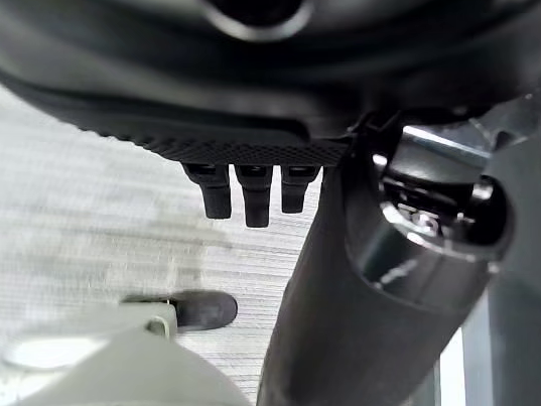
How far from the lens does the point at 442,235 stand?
6.0 cm

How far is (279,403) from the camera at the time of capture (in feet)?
0.343

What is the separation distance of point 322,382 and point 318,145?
0.069 meters

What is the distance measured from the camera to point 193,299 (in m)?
0.572

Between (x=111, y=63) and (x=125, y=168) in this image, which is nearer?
(x=111, y=63)

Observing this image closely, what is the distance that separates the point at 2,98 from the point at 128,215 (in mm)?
290

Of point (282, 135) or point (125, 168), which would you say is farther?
point (125, 168)

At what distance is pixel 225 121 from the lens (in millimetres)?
67

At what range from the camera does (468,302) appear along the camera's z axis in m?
0.061

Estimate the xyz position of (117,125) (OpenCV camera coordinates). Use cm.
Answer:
(-3.4, -1.7, 7.1)

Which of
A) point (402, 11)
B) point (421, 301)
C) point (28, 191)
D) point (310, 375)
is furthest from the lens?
point (28, 191)

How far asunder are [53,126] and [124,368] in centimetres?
51.0

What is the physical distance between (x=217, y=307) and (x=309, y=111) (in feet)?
1.830

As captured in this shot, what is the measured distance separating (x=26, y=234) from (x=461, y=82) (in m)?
0.656

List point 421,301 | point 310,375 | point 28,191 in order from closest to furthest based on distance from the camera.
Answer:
point 421,301 → point 310,375 → point 28,191

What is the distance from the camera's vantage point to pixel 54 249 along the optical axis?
1.783 ft

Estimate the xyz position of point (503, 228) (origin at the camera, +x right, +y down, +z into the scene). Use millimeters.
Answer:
(47, 5, 59)

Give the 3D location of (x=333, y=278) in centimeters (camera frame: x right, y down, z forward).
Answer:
(1.6, 1.9, 7.8)

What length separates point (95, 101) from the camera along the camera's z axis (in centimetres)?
6.4

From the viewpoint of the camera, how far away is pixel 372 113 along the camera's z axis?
6.0 centimetres

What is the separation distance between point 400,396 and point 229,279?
54.1cm

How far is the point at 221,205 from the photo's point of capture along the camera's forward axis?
15.8cm
